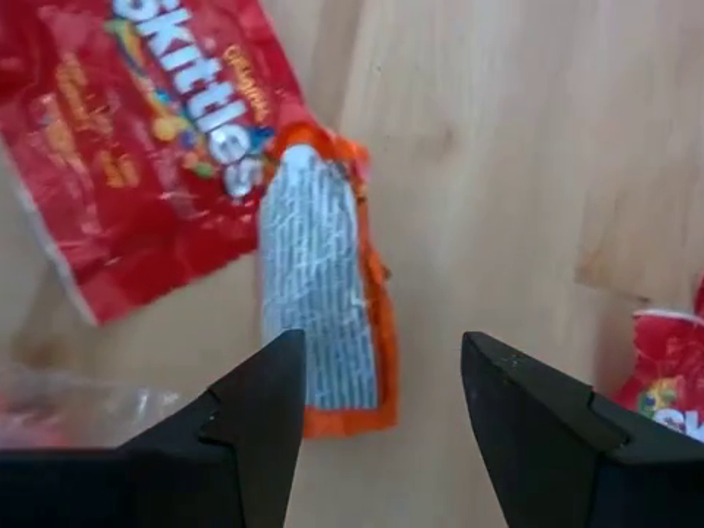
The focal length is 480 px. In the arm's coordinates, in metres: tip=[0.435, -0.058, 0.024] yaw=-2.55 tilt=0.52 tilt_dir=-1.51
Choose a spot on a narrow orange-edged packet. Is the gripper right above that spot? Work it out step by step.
Narrow orange-edged packet: at (324, 294)
Where the gripper would land: (376, 349)
Gap right in the image ≈ -0.013 m
Gap up in the image ≈ 0.013 m
Image right, in the arm's axes = (cos(yaw), sin(yaw)) = (cos(-2.55), sin(-2.55)) = (-0.830, -0.558)
Image up, in the arm's axes = (-sin(yaw), cos(yaw)) = (0.558, -0.830)
Move = gap right · image right + gap up · image up = -0.013 · (-0.830, -0.558) + 0.013 · (0.558, -0.830) = (0.018, -0.004) m
Target = tip + move = (0.435, -0.058) + (0.018, -0.004) = (0.453, -0.062) m
Distance to move = √(0.018² + (-0.004)²) = 0.018 m
Lined up (within 0.02 m)? 0.018 < 0.02, so yes
